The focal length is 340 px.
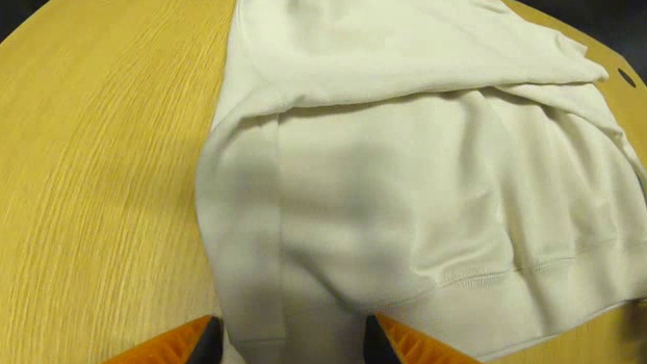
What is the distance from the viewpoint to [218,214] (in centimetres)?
14.9

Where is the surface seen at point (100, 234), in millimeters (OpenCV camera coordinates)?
(-114, 30, 141)

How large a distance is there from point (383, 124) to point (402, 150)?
22 millimetres

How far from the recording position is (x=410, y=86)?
208 millimetres

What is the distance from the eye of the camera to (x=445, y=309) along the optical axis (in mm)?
143

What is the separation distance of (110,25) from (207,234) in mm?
253

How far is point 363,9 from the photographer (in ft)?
0.864

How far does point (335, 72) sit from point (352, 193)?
98 mm

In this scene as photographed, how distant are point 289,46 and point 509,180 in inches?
7.05

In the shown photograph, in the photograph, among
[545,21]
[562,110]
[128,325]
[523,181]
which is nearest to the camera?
[128,325]

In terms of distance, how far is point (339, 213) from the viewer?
0.159 meters

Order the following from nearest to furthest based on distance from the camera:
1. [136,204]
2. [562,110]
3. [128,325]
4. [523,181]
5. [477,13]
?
1. [128,325]
2. [136,204]
3. [523,181]
4. [562,110]
5. [477,13]

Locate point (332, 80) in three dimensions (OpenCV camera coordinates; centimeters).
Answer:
(0.6, -7.2, 20.0)

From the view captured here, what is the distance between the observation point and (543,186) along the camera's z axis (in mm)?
190

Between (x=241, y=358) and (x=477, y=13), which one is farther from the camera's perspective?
(x=477, y=13)

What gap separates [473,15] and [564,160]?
0.232 metres

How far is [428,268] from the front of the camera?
0.495 ft

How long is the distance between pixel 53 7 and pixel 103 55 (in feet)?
0.620

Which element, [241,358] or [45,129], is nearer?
[241,358]

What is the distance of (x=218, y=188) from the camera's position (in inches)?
6.10

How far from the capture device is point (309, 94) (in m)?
0.186

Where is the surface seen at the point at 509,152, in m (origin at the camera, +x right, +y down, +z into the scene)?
(0.124, -0.023, 0.196)

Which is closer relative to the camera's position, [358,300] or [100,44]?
[358,300]
